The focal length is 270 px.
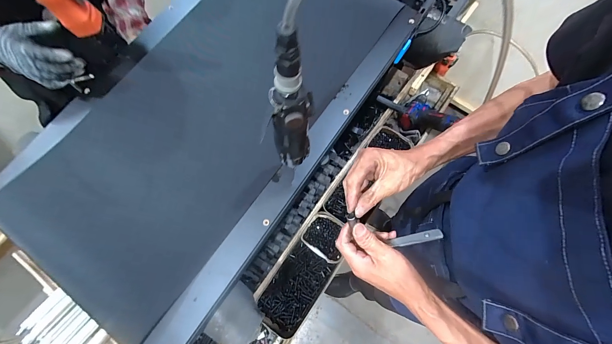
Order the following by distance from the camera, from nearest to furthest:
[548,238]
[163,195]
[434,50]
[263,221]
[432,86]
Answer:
[548,238] → [263,221] → [163,195] → [434,50] → [432,86]

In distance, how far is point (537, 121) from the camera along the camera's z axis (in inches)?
9.92

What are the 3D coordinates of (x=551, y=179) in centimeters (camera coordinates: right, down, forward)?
(20.8, 0.6, 22.8)

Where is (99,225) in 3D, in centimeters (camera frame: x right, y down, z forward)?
(-38.1, 9.8, 49.7)

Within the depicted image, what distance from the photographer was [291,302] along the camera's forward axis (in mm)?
720

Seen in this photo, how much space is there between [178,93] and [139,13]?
31.5cm

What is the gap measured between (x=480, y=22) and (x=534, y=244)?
3.636ft

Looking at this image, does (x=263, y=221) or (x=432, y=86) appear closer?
(x=263, y=221)

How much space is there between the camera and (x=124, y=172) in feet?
1.707

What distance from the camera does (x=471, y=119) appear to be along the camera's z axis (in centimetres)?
40.3

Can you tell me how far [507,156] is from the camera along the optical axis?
28.1cm

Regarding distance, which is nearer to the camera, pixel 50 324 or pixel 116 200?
pixel 116 200

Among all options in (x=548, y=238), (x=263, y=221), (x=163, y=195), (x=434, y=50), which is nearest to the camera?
(x=548, y=238)

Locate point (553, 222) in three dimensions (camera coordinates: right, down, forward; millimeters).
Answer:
(205, 42, 223)

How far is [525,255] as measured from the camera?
24.5 centimetres

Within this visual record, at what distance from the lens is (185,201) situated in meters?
0.552

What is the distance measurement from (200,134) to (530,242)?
1.805 feet

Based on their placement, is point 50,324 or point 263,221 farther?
point 50,324

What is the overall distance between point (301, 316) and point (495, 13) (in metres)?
1.232

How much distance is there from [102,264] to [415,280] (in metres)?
0.520

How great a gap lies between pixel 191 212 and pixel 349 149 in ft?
1.790

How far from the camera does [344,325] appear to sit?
124.0 centimetres

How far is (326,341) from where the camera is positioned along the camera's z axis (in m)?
1.221
